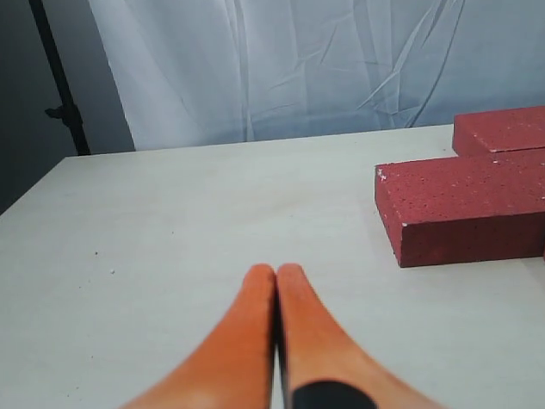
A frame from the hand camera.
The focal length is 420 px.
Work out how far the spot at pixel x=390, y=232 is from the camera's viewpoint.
43.0 cm
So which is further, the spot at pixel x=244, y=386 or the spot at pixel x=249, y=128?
The spot at pixel x=249, y=128
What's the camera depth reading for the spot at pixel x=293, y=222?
48.6 cm
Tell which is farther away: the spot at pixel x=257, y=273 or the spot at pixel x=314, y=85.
The spot at pixel x=314, y=85
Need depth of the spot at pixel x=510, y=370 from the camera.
30.3 cm
